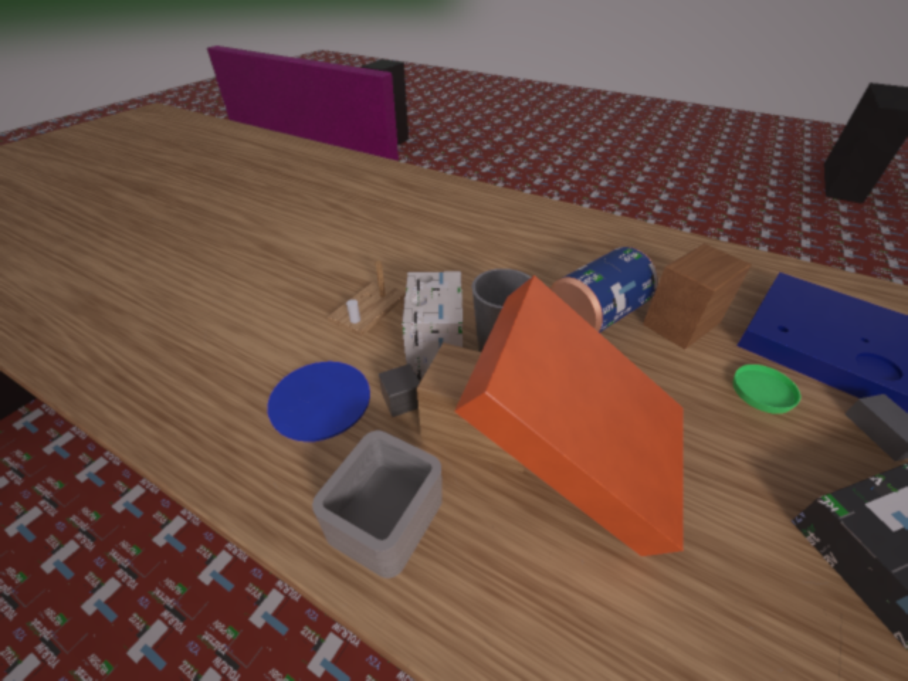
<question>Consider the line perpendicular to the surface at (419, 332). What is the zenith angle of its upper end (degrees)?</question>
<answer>90</answer>
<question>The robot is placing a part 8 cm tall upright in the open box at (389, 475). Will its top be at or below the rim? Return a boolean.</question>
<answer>False</answer>
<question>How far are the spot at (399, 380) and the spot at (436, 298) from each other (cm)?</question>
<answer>9</answer>
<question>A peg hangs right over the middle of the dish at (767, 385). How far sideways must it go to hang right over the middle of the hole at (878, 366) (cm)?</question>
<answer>11</answer>
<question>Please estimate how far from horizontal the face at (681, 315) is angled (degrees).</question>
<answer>90</answer>
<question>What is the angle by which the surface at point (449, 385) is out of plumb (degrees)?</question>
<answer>90</answer>
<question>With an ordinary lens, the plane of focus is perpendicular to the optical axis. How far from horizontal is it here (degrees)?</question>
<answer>47</answer>
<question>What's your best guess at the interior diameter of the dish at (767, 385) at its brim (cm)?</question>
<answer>6</answer>
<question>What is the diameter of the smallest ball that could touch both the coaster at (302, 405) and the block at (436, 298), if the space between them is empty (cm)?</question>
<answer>4</answer>
